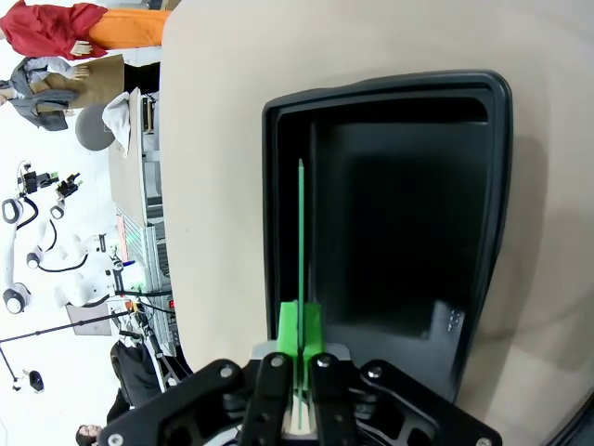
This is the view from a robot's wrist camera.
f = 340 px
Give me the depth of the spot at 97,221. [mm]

2284 mm.

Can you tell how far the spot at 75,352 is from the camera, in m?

2.234 m.

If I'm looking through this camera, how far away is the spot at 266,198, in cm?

19.6 cm.

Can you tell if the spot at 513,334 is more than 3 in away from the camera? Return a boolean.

True

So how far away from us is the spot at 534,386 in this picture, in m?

0.111 m.

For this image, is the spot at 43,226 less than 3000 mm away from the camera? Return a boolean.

True

